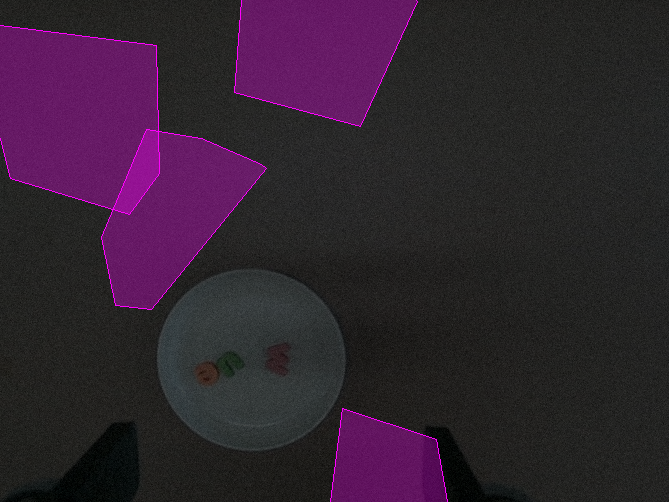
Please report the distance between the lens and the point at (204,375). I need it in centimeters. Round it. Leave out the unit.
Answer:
52
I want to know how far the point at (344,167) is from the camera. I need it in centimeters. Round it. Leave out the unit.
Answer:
52
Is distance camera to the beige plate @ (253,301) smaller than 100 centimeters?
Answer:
yes
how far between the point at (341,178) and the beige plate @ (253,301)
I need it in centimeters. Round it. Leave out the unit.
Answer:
16
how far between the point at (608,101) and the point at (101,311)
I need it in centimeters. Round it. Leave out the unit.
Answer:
59
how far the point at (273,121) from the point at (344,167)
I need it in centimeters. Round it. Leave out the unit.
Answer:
9
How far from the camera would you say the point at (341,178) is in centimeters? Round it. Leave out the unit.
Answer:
52
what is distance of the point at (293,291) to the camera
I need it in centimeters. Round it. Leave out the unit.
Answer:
52
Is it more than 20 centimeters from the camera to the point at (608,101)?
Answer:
yes
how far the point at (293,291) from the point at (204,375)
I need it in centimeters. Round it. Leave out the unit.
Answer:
14
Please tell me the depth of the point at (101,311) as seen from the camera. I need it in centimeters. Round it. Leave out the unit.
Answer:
53
